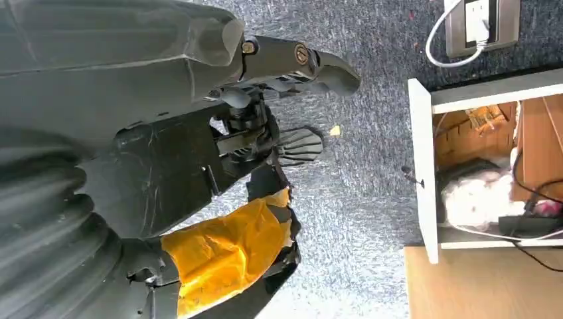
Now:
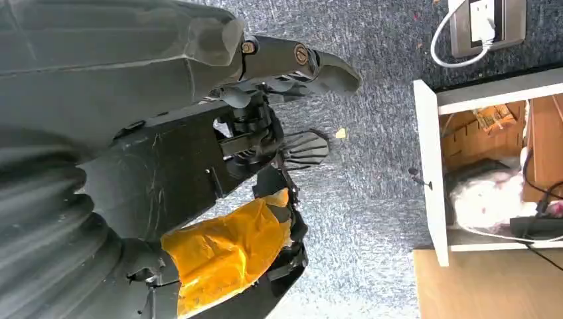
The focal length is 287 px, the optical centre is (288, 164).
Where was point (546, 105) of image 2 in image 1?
[537, 106]
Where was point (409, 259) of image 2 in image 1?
[400, 256]
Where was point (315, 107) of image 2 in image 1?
[310, 103]
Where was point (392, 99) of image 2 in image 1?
[386, 97]
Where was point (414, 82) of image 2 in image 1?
[409, 80]
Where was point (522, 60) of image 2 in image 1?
[515, 61]
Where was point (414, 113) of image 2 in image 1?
[408, 111]
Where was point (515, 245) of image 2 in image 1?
[503, 243]
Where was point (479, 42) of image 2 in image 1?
[473, 43]
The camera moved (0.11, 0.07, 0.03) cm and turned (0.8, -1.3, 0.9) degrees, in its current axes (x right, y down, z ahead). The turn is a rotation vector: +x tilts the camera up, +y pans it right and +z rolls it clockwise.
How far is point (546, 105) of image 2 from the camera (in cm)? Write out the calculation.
Same point in image 1: (537, 106)
Lens distortion: small
Without the rotation = (537, 106) rotated by (-0.8, 1.3, -0.9) degrees = (547, 105)
Parallax in x = 547 - 546 = 1 px, too small to triangulate
Estimated depth ≈ 67.2 cm
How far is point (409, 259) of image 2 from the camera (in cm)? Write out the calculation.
Same point in image 1: (400, 256)
Lens distortion: small
Without the rotation = (400, 256) rotated by (-0.8, 1.3, -0.9) degrees = (410, 259)
Parallax in x = 410 - 409 = 1 px, too small to triangulate
Estimated depth ≈ 102.8 cm
